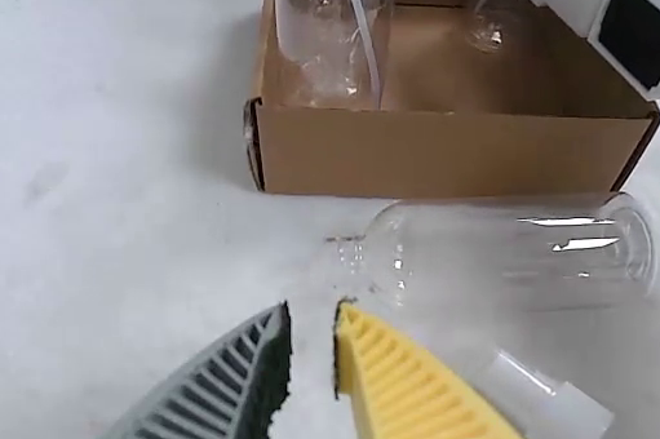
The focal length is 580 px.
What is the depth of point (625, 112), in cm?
23.3
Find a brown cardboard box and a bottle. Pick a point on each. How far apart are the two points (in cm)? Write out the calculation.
Brown cardboard box: pixel (535, 118), depth ≈ 20.5 cm
Bottle: pixel (579, 251), depth ≈ 22.5 cm
Offset across the image ≈ 5.4 cm
Depth offset = 22.5 − 20.5 = 2.0 cm
Distance = √(offset across the image² + depth offset²) = √(5.4² + 2.0²) = 5.8 cm
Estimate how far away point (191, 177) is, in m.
0.25
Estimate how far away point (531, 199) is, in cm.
23.9
